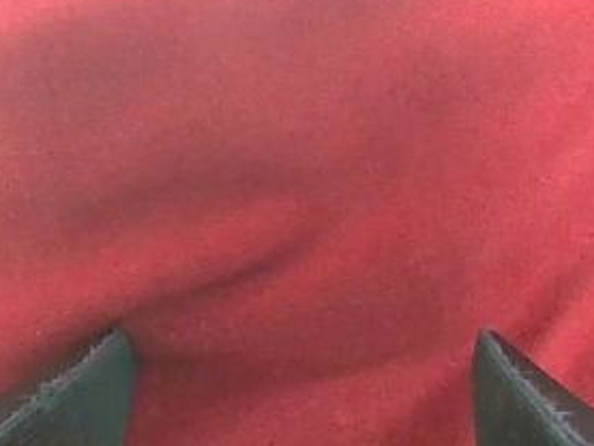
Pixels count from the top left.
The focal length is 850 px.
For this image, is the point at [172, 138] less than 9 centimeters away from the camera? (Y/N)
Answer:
N
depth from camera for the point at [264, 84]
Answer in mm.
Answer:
approx. 143 millimeters
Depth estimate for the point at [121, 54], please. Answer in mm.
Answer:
approx. 137 millimeters
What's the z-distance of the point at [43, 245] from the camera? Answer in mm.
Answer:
approx. 141 millimeters
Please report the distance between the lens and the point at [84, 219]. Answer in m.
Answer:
approx. 0.141 meters
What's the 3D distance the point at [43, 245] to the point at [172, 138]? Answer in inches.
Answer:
approx. 1.1 inches
